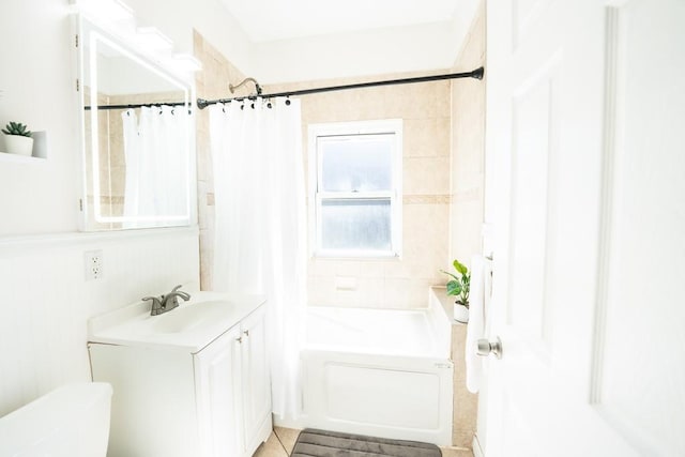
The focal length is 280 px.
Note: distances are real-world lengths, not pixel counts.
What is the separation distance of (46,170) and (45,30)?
0.51 meters

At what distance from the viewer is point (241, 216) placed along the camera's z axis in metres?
1.80

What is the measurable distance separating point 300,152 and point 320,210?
105cm

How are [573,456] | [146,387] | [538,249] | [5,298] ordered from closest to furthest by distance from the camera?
[573,456], [538,249], [5,298], [146,387]

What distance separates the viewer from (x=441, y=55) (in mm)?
2391

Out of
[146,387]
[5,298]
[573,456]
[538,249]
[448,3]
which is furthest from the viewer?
[448,3]

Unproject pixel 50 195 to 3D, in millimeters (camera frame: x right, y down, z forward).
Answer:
(-1085, -123, 1032)

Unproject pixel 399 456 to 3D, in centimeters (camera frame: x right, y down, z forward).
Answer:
(33, 131, 159)

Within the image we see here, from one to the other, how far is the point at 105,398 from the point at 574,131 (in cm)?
145

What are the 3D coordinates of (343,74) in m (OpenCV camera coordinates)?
(0.00, -1.41, 2.53)

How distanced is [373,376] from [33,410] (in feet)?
4.80

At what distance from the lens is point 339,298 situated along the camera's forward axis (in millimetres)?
2680

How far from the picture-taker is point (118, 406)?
1.12 m

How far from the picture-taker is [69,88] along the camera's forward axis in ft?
3.59

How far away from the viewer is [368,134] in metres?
2.63

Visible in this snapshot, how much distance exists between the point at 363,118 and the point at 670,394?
2.53 meters

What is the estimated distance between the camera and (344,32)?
247cm

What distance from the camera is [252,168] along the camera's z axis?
1.77m

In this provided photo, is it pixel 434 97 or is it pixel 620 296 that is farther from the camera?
pixel 434 97

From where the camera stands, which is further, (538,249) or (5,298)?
(5,298)

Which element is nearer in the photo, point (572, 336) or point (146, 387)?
point (572, 336)

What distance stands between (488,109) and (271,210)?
128cm

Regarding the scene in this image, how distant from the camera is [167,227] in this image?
160 centimetres
